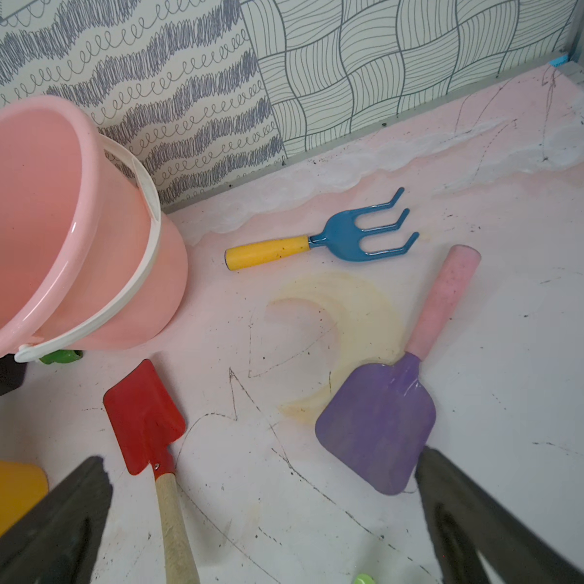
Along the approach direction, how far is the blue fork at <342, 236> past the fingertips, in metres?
0.29 metres
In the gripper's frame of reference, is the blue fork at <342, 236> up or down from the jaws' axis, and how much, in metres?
0.03 metres down
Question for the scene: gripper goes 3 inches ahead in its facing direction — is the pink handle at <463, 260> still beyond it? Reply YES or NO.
YES
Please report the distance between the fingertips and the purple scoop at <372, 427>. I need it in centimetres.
20 centimetres
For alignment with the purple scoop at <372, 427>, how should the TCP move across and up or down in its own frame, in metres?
0.09 metres to the right; 0.12 metres down
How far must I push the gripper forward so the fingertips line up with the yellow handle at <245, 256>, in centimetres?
30 centimetres
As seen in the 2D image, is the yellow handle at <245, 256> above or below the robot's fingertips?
Above
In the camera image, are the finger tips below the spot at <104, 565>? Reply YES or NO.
NO
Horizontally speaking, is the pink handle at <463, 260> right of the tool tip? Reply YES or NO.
YES
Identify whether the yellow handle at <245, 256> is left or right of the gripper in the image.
Left
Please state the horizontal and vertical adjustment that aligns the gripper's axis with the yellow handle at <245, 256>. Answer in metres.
0.02 metres to the left; 0.06 metres down
